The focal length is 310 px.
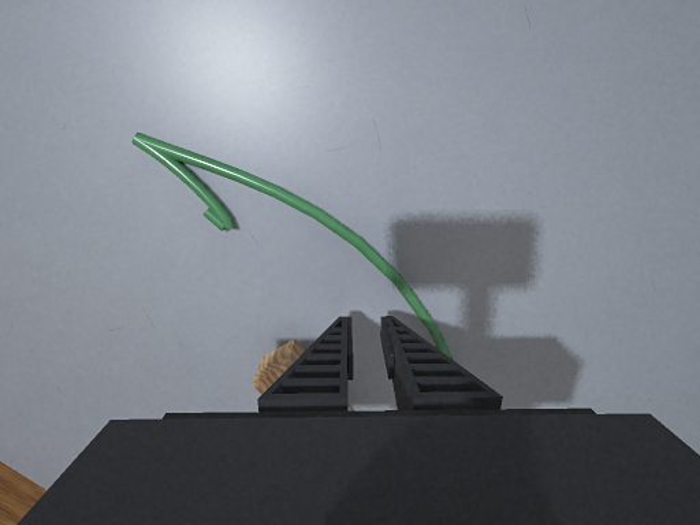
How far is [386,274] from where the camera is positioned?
0.529ft

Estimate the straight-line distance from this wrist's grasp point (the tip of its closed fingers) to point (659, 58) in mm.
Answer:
178

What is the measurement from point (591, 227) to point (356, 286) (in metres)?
0.126

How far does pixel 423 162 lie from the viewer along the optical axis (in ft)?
0.488

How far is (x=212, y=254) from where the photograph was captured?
0.529ft

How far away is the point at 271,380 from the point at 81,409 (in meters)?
0.132

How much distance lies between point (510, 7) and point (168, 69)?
14.6 cm

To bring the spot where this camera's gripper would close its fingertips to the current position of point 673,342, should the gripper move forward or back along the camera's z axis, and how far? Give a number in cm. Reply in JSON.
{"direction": "forward", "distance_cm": 2.9}

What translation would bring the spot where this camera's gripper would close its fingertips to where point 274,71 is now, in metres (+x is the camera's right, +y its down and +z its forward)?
(-0.041, -0.115, -0.022)

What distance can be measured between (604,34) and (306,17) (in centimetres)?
12.7

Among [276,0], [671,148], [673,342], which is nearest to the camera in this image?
[276,0]

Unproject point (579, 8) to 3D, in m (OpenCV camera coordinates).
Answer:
(0.096, -0.106, 0.130)

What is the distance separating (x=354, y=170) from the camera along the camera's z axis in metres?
0.149

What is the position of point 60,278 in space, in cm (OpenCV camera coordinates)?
(-15.1, 0.8, 16.3)

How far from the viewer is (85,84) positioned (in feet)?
0.442

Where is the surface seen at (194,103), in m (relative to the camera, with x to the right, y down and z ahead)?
(-0.069, -0.070, 0.138)

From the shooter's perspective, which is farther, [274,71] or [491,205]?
[491,205]

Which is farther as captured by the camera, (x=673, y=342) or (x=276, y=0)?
(x=673, y=342)

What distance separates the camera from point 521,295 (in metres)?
0.173

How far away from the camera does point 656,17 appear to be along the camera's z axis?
13.2 centimetres

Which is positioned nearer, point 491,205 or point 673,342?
point 491,205

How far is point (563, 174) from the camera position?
15.2cm

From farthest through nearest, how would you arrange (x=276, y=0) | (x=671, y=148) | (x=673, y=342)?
(x=673, y=342)
(x=671, y=148)
(x=276, y=0)

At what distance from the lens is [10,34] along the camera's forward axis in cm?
12.8

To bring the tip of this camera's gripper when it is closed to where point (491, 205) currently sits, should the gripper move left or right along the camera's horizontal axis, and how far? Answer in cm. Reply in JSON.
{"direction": "right", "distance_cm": 6.3}

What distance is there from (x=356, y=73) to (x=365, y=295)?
10.7 centimetres

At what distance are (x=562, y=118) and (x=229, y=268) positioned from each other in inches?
6.97
